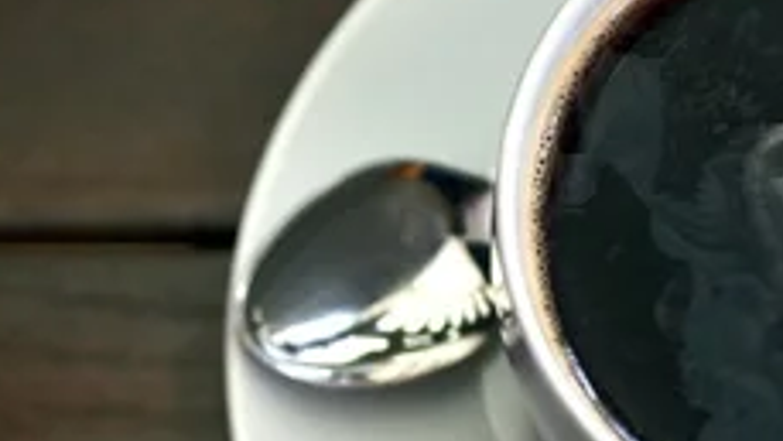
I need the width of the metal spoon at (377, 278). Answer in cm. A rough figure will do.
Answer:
The physical width of the metal spoon at (377, 278) comes out to 3 cm.
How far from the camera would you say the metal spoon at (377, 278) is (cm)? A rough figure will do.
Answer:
The camera sees the metal spoon at (377, 278) at a depth of 45 cm.
